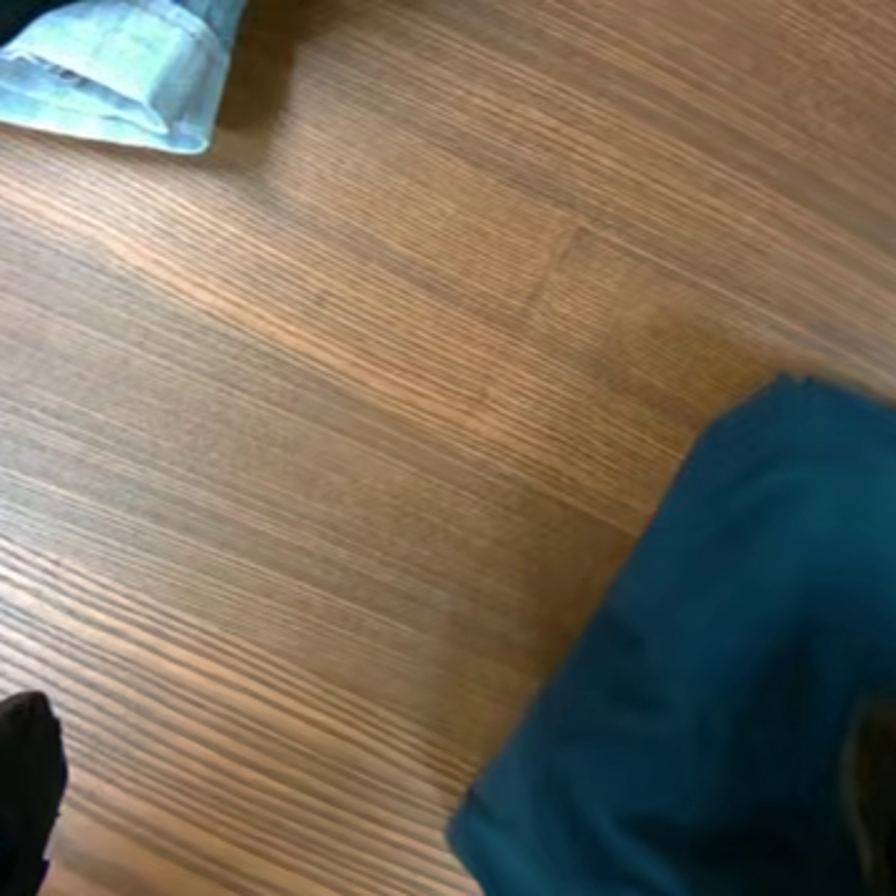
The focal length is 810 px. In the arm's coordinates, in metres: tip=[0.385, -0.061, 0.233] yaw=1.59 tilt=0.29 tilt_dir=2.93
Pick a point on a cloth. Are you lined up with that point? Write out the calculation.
Cloth: at (859, 568)
Where the gripper would land: (417, 430)
Error right in the image ~ 0.190 m
Error up in the image ~ -0.058 m
Image right, in the arm's axes = (cos(yaw), sin(yaw)) = (cos(1.59), sin(1.59)) = (-0.019, 1.000)
Image up, in the arm's axes = (-sin(yaw), cos(yaw)) = (-1.000, -0.019)
Move = error right * image right + error up * image up = 0.190 * (-0.019, 1.000) + (-0.058) * (-1.000, -0.019) = (0.054, 0.191) m
Goal = tip + move = (0.385, -0.061) + (0.054, 0.191) = (0.439, 0.130) m
Distance to move = sqrt(0.054**2 + 0.191**2) = 0.198 m
Lined up (within 0.02 m)? 0.198 >= 0.02, so no
